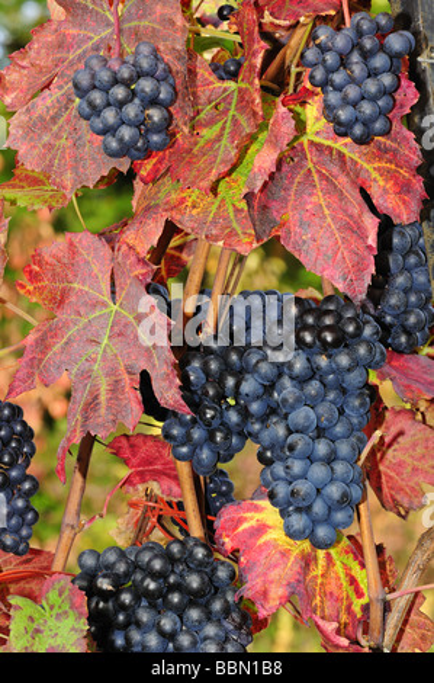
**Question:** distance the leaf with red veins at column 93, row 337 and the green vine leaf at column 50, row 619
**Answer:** 15.5 centimeters

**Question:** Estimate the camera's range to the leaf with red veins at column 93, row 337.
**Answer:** 66.4 centimeters

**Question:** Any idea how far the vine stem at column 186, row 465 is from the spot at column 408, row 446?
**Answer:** 13.9 centimeters

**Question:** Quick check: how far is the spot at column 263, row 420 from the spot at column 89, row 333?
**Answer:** 10.9 centimeters

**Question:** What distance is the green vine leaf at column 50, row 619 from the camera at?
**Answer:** 63.7 centimeters

